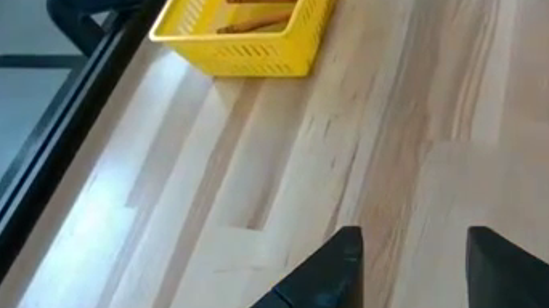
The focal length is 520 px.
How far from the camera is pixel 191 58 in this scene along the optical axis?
39.9 centimetres

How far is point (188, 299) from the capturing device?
12.77 inches

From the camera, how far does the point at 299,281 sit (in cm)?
7.7

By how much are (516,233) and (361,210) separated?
0.296ft

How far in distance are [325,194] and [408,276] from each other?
0.08m

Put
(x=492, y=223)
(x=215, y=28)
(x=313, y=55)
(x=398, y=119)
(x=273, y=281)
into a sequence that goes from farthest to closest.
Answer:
(x=215, y=28), (x=313, y=55), (x=398, y=119), (x=273, y=281), (x=492, y=223)

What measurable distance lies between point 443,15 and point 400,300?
213 millimetres

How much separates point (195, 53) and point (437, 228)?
0.709 ft

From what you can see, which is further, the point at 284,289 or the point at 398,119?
the point at 398,119

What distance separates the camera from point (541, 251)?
249mm

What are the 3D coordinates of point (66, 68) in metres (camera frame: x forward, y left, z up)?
(2.142, 0.768, 0.324)

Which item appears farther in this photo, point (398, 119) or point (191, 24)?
point (191, 24)

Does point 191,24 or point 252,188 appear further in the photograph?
point 191,24

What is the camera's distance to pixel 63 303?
0.36 m

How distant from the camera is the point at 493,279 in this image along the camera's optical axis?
0.08 meters

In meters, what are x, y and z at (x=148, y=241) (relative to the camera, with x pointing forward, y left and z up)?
(0.362, 0.081, -0.058)

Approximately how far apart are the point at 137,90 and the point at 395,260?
0.27m

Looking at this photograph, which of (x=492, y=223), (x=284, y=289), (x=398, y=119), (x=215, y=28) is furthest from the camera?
(x=215, y=28)

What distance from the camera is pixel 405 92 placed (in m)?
0.34

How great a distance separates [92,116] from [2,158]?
5.621ft

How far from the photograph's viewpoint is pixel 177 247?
34.9cm

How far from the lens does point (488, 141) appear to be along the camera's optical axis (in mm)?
296

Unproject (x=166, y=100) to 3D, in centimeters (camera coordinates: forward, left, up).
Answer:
(43.5, 8.3, 4.2)
